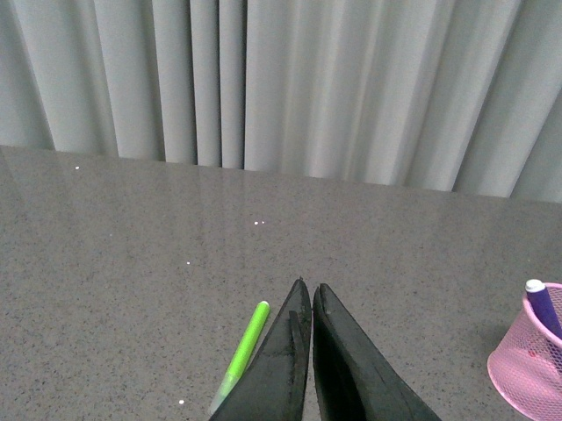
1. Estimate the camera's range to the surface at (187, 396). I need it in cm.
31.3
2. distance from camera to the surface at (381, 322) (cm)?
39.7
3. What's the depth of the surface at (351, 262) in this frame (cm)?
48.4
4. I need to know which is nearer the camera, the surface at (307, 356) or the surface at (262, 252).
surface at (307, 356)
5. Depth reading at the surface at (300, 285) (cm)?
9.5
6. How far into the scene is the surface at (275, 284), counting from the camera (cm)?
44.0
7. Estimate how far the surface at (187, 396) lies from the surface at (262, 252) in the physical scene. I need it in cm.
22.1
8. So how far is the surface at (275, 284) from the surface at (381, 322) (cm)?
13.4
